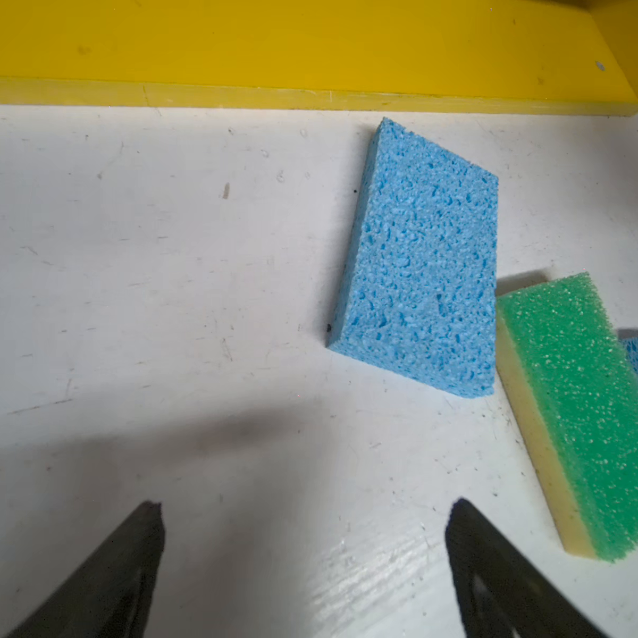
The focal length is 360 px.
Once the picture is given a quarter turn to the right, is the bright green sponge at pixel [611, 479] positioned higher or lower than the blue sponge at pixel [416, 304]?
A) higher
B) lower
Answer: B
If y counts upward from the bottom of the image, does max(y of the blue sponge at pixel [416, 304], y of the bright green sponge at pixel [611, 479]) equal the y of the blue sponge at pixel [416, 304]?
A) yes
B) no
Answer: A
Would the bright green sponge at pixel [611, 479] have to move rightward in the image to sit directly above or below the blue sponge at pixel [416, 304]?
A) yes
B) no
Answer: B
